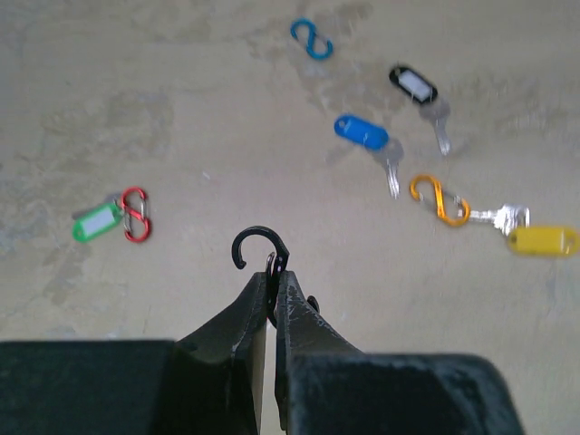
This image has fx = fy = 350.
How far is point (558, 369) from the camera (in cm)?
23.8
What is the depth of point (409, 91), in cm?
30.5
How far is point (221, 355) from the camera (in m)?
0.065
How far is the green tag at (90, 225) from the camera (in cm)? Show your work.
True size ~ 5.0 cm
Edge pixels: (73, 236), (119, 209)
Apparent size = sqrt((119 - 73)**2 + (236 - 209)**2) = 53 px
Distance = focal length * true size / apparent size = 350 * 5.0 / 53 = 33.0 cm
